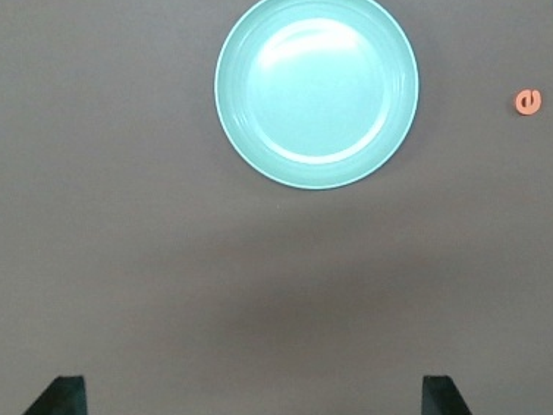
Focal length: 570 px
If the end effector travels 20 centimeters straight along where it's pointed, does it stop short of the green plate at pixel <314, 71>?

yes

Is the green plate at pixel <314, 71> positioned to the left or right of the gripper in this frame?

right

